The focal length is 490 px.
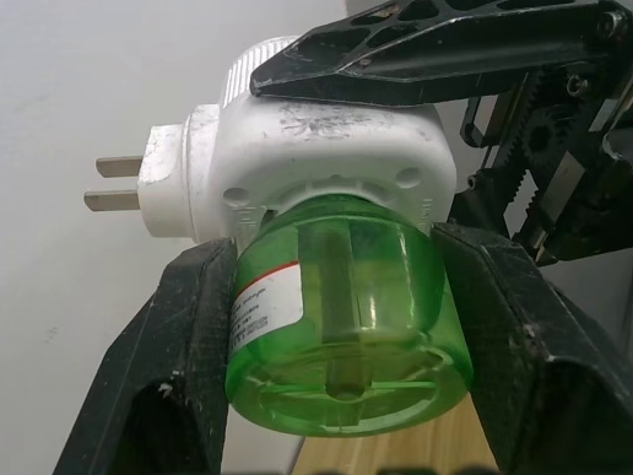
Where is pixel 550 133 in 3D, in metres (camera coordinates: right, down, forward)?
(0.057, -0.026, 0.120)

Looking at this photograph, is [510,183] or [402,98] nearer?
[402,98]

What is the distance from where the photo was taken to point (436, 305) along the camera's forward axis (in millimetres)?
77

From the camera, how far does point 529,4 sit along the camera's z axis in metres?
0.099

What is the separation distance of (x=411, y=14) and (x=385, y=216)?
0.048 meters

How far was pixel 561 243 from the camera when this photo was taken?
0.403 ft

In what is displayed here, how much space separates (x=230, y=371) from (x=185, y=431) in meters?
0.013

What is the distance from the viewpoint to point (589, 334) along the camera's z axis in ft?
0.216

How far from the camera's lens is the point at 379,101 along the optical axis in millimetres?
96

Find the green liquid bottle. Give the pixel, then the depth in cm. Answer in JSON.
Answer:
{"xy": [340, 314], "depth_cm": 7.3}

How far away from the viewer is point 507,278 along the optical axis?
2.94 inches

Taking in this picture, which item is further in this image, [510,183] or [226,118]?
[510,183]

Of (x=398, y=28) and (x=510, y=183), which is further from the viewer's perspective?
(x=510, y=183)

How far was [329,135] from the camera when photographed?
9.0 centimetres

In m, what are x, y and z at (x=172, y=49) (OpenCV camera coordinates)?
(-0.102, -0.133, 0.333)

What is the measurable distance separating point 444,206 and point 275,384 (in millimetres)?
50

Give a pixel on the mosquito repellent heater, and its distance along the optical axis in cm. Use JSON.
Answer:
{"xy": [323, 162], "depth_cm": 9.2}

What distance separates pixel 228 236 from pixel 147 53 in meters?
0.254

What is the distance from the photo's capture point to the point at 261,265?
0.083 meters
